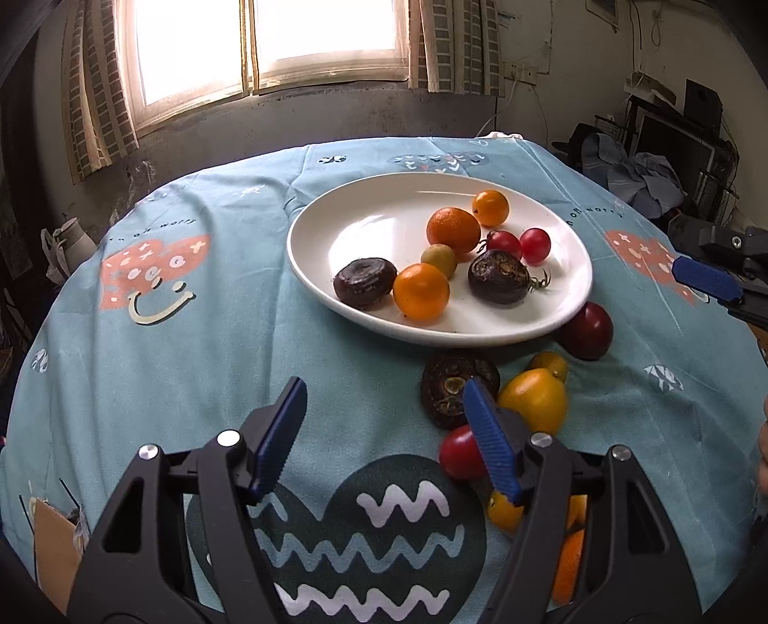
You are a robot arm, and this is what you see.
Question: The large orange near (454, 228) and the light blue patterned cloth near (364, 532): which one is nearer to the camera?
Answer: the light blue patterned cloth

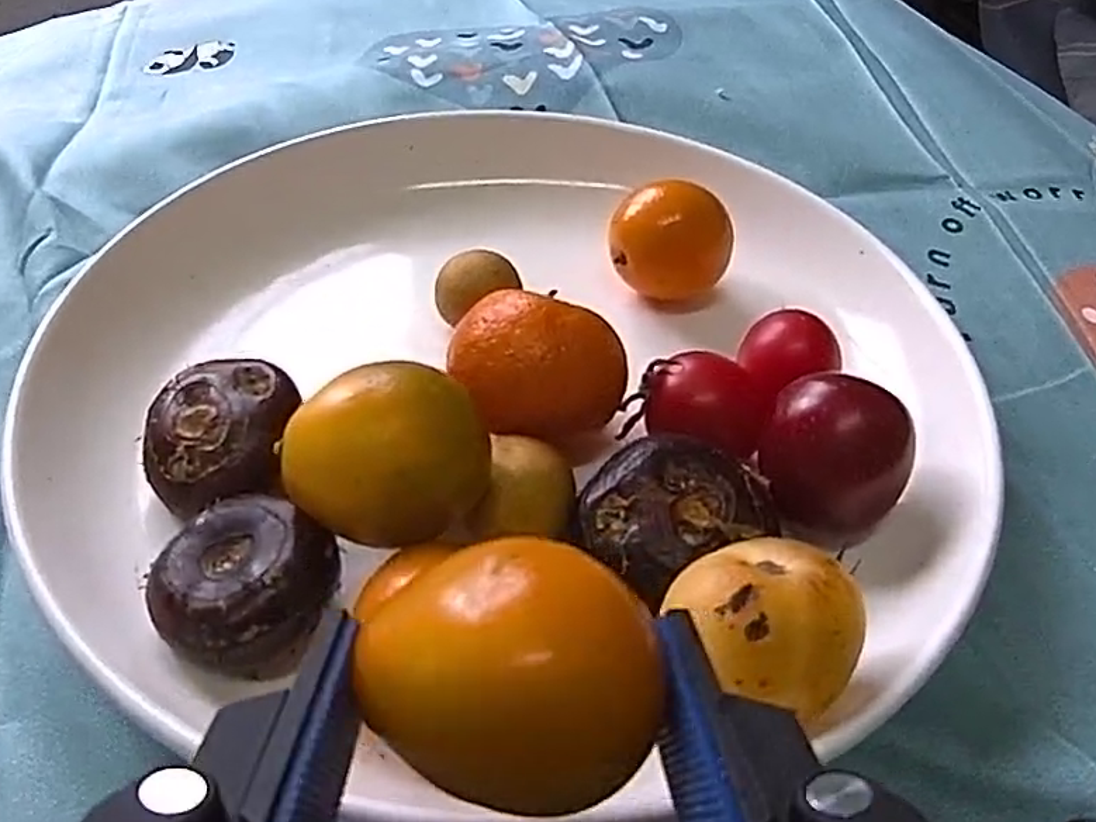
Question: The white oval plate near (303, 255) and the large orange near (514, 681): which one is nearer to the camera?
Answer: the large orange

